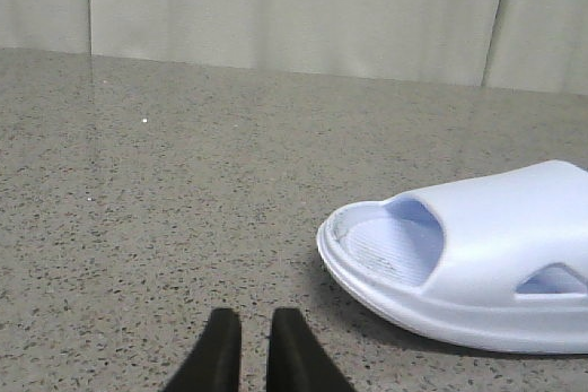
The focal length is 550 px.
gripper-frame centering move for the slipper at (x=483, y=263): right 0.092 m / down 0.034 m
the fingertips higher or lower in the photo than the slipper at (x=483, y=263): lower
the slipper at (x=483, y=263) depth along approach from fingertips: 0.100 m
